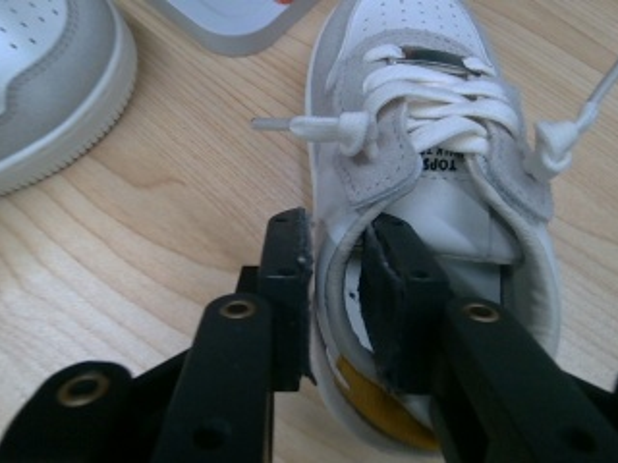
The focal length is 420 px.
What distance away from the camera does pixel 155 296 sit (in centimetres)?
14.9

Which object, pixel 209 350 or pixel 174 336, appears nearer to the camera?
pixel 209 350

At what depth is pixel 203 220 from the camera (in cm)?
15.8

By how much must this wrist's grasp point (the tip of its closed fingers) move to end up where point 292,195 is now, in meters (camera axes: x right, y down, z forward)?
(-0.013, -0.020, 0.049)

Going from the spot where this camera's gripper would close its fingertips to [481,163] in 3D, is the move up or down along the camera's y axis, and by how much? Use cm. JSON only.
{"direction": "up", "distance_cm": 2.2}

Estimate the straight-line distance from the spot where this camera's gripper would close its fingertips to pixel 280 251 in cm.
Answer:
2.8

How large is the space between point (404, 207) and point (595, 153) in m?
0.117

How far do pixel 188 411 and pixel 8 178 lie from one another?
13.9 centimetres

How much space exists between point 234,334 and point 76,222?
11.9cm

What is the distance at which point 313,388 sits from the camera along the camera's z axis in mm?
143

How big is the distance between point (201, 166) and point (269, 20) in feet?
0.219

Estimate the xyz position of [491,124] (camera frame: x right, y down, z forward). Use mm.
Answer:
(43, -26, 100)

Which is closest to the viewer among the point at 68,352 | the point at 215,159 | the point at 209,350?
the point at 209,350

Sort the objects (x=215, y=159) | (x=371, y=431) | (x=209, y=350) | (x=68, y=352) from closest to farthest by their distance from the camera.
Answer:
(x=209, y=350) < (x=371, y=431) < (x=68, y=352) < (x=215, y=159)

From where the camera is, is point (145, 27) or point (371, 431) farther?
point (145, 27)

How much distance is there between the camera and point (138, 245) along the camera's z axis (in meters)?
0.154

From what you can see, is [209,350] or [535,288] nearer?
[209,350]

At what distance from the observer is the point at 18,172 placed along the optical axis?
0.147 meters

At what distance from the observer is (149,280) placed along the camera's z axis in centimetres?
15.1

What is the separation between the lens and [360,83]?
0.371ft

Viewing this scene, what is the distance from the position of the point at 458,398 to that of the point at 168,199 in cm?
12.6

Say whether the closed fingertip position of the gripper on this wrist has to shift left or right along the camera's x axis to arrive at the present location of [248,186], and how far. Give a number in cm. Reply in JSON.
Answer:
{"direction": "left", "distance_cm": 3.0}

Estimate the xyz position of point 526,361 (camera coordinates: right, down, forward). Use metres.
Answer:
(0.031, 0.019, 0.061)

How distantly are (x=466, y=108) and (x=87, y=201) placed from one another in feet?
0.446

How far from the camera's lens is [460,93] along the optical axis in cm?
10.5

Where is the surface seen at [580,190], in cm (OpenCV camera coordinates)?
(10.7, -1.6, 16.7)

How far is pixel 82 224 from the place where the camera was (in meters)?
0.156
